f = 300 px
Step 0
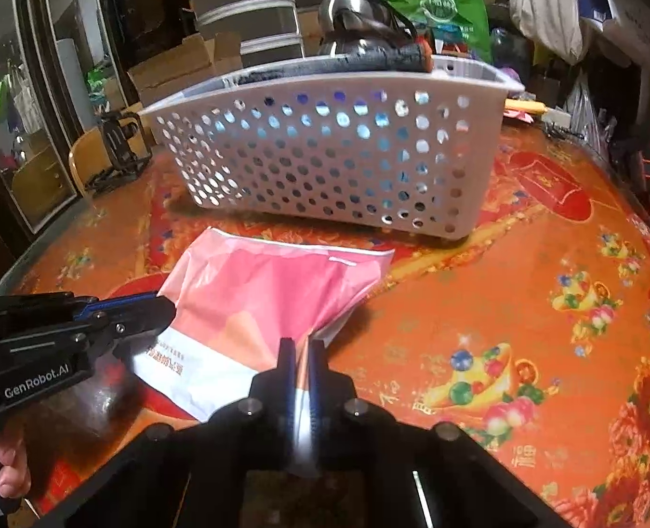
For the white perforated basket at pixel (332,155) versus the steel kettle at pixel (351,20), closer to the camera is the white perforated basket.
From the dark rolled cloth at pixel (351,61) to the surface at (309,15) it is 87 cm.
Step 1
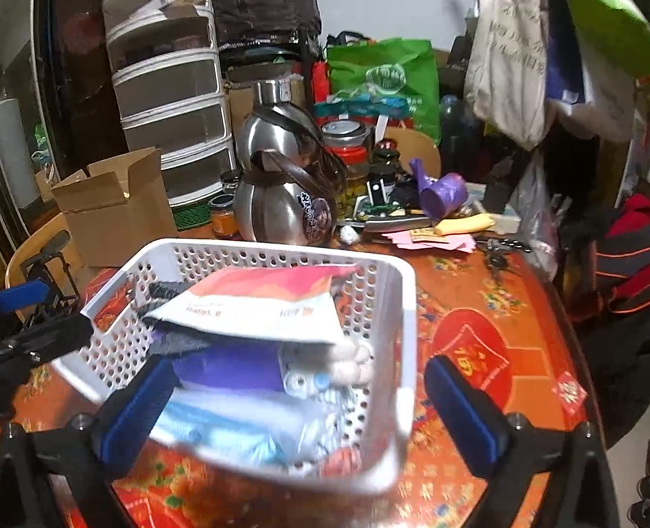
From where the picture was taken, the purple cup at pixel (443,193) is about 50 cm away.
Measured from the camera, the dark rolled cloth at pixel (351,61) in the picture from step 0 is 20 cm away.
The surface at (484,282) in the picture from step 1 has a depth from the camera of 42 cm.
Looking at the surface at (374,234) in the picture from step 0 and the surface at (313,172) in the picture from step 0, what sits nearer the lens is the surface at (313,172) in the picture from step 0.
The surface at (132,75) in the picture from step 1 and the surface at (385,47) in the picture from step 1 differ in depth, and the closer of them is the surface at (132,75) in the picture from step 1.
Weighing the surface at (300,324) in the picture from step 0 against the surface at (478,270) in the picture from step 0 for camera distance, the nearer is the surface at (300,324) in the picture from step 0.
